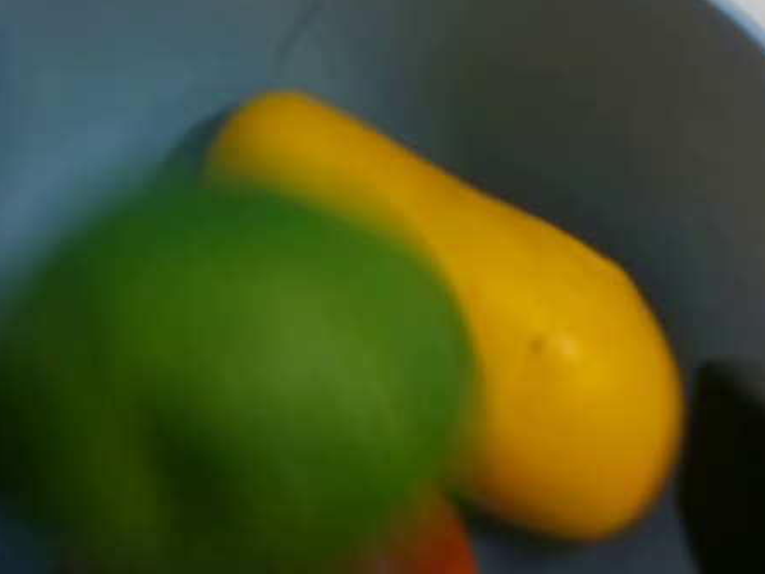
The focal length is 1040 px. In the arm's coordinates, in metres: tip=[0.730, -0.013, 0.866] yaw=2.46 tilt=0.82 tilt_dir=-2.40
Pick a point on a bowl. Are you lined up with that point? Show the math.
Bowl: pixel (588, 40)
Spot straight below the gripper: (205, 516)
Gap right in the image ≈ 0.062 m
Gap up in the image ≈ 0.079 m
Image right, in the arm's axes = (cos(yaw), sin(yaw)) = (cos(2.46), sin(2.46)) = (-0.777, 0.630)
Image up, in the arm's axes = (-sin(yaw), cos(yaw)) = (-0.630, -0.777)
Move = gap right * image right + gap up * image up = 0.062 * (-0.777, 0.630) + 0.079 * (-0.630, -0.777) = (-0.098, -0.022) m
New position = tip + move = (0.730, -0.013) + (-0.098, -0.022) = (0.632, -0.035) m
Length of the move = sqrt((-0.098)^2 + (-0.022)^2) = 0.100 m
Lined up (within 0.02 m)? 0.100 >= 0.02, so no
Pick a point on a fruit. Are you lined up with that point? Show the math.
Fruit: pixel (573, 454)
Spot straight below the gripper: (205, 516)
Gap right in the image ≈ 0.050 m
Gap up in the image ≈ 0.003 m
Image right, in the arm's axes = (cos(yaw), sin(yaw)) = (cos(2.46), sin(2.46)) = (-0.777, 0.630)
Image up, in the arm's axes = (-sin(yaw), cos(yaw)) = (-0.630, -0.777)
Move = gap right * image right + gap up * image up = 0.050 * (-0.777, 0.630) + 0.003 * (-0.630, -0.777) = (-0.041, 0.029) m
New position = tip + move = (0.730, -0.013) + (-0.041, 0.029) = (0.689, 0.016) m
Length of the move = sqrt((-0.041)^2 + 0.029^2) = 0.050 m
Lined up (within 0.02 m)? 0.050 >= 0.02, so no
